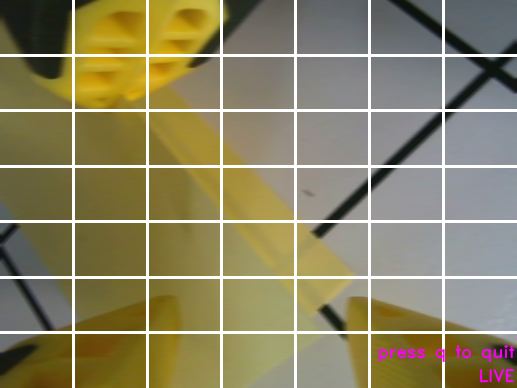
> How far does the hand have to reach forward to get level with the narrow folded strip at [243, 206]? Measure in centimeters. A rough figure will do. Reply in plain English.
Approximately 4 centimeters.
